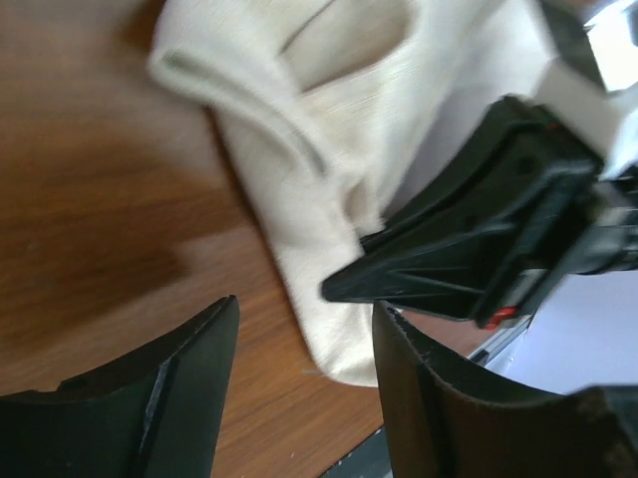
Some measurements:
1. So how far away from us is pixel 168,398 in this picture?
Close to 80 mm.
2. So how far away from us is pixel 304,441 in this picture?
Close to 306 mm.
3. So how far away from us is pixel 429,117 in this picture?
Close to 208 mm.
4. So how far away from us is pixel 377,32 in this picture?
Close to 157 mm.
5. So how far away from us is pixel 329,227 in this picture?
Close to 178 mm.
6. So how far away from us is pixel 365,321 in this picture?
Close to 242 mm.
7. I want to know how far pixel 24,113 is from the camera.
Pixel 24,113 sits about 103 mm away.
